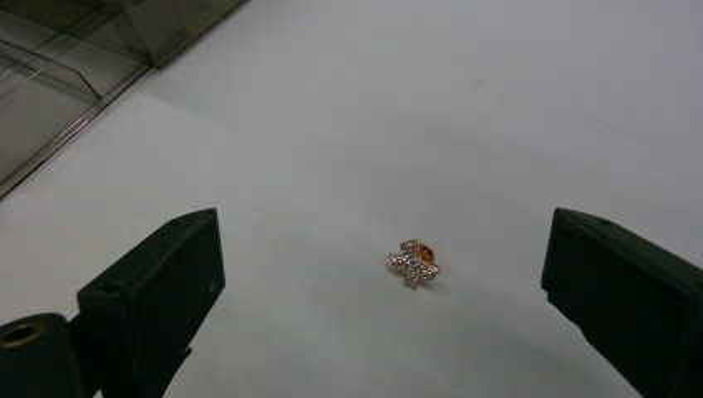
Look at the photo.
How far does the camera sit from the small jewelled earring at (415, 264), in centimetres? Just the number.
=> 12.3
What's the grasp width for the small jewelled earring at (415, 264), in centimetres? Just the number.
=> 1.7
